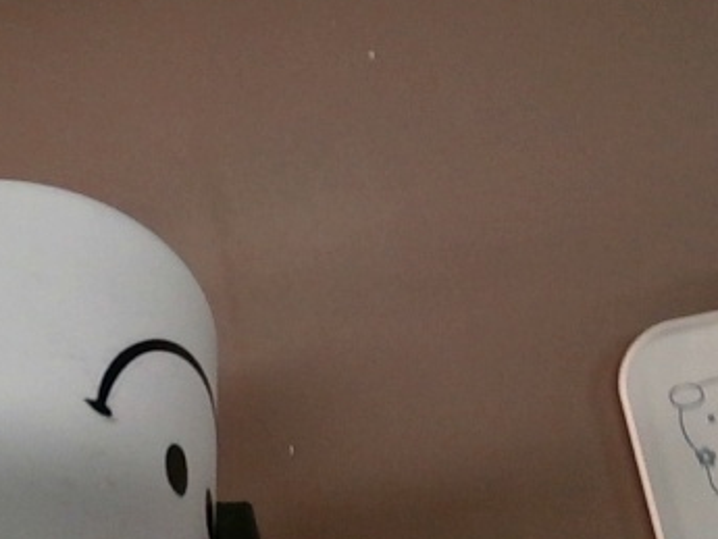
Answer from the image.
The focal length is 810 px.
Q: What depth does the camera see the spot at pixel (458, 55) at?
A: It's roughly 0.466 m from the lens.
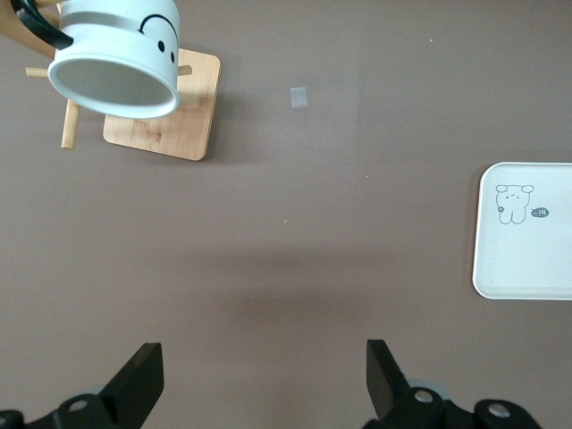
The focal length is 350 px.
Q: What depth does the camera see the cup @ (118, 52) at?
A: It's roughly 0.248 m from the lens.
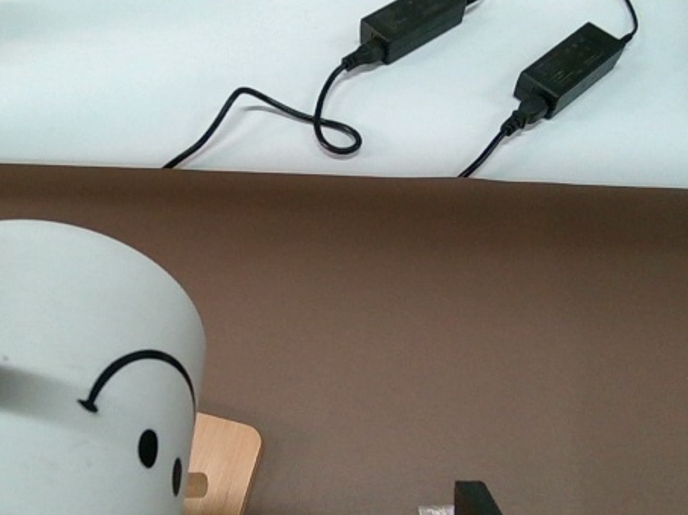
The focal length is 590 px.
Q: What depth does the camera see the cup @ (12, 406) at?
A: It's roughly 0.115 m from the lens.
